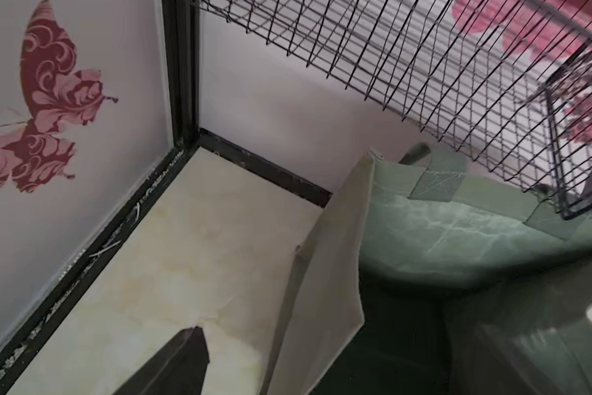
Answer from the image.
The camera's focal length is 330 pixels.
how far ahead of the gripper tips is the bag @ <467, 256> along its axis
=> 19.1 centimeters
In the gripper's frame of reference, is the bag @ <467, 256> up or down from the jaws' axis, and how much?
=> Down: 13.9 centimeters
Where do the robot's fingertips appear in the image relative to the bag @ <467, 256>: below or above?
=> Below
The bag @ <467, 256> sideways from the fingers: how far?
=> Right: 13.2 centimeters
